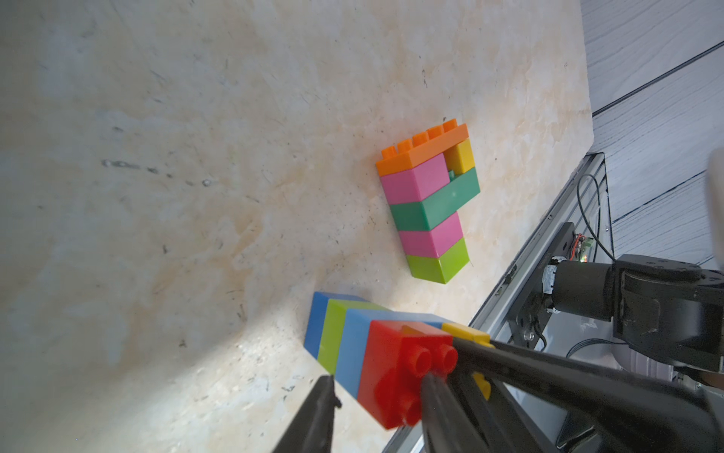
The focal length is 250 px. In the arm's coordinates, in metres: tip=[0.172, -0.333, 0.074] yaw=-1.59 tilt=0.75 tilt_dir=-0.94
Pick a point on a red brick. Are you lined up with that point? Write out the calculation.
Red brick: at (392, 364)
Where the gripper would land if it went straight down: (371, 383)
Gap right in the image: about 0.001 m
Gap up in the image: about 0.011 m
Image right, in the arm's axes = (cos(yaw), sin(yaw)) = (cos(-1.59), sin(-1.59)) = (-0.019, -1.000)
Image up, in the arm's axes = (-sin(yaw), cos(yaw)) = (1.000, -0.019)
Move = gap right * image right + gap up * image up = 0.001 * (-0.019, -1.000) + 0.011 * (1.000, -0.019) = (0.011, -0.001) m
Goal = tip + move = (0.172, -0.333) + (0.011, -0.001) = (0.183, -0.334) m
Distance to move = sqrt(0.011^2 + (-0.001)^2) = 0.011 m
Lined up (within 0.02 m)? 0.011 < 0.02, so yes
